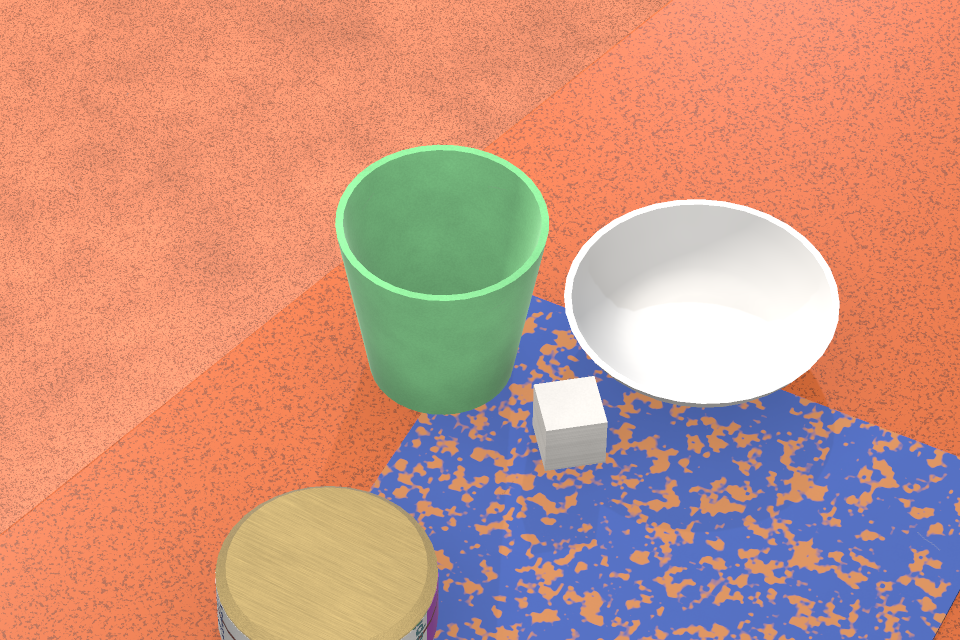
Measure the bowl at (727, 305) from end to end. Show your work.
True size ≈ 11.1 cm
Opposite edges: (565, 290), (838, 316)
Size in the image = √((838 - 565)² + (316 - 290)²) = 274 px
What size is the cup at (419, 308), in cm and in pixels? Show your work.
True size ≈ 10.7 cm
Opposite edges: (395, 401), (462, 146)
Size in the image = √((462 - 395)² + (401 - 146)²) = 264 px
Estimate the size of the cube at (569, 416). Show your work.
True size ≈ 3.5 cm
Opposite edges: (564, 380), (576, 466)
Size in the image = √((576 - 564)² + (466 - 380)²) = 87 px
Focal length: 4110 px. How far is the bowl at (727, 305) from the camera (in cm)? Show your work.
Distance = focal length · true size / size in the image = 4110 · 11.1 / 274 = 166.5 cm
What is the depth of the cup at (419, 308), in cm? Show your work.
Distance = focal length · true size / size in the image = 4110 · 10.7 / 264 = 166.6 cm
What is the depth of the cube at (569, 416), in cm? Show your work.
Distance = focal length · true size / size in the image = 4110 · 3.5 / 87 = 165.3 cm
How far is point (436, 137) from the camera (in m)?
3.026
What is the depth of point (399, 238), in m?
1.668
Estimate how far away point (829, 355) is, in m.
1.688
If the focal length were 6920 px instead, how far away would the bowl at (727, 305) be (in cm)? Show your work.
Distance = focal length · true size / size in the image = 6920 · 11.1 / 274 = 280.3 cm
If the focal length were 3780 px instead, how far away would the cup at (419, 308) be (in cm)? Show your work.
Distance = focal length · true size / size in the image = 3780 · 10.7 / 264 = 153.2 cm
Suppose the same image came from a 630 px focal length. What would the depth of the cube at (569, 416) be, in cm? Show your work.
Distance = focal length · true size / size in the image = 630 · 3.5 / 87 = 25.3 cm
